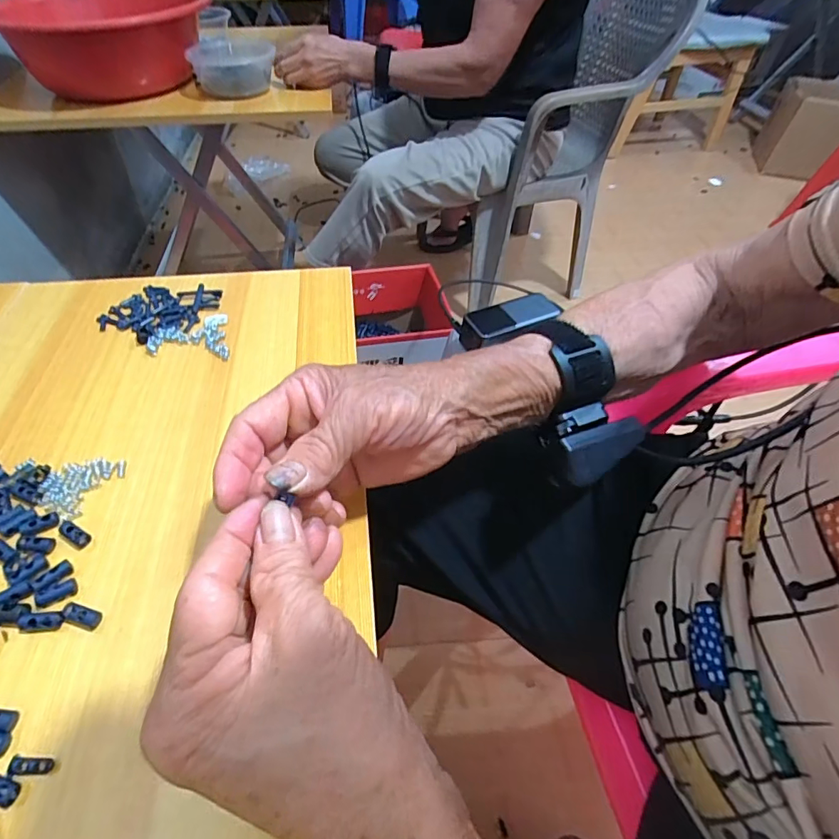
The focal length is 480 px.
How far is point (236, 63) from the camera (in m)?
0.792
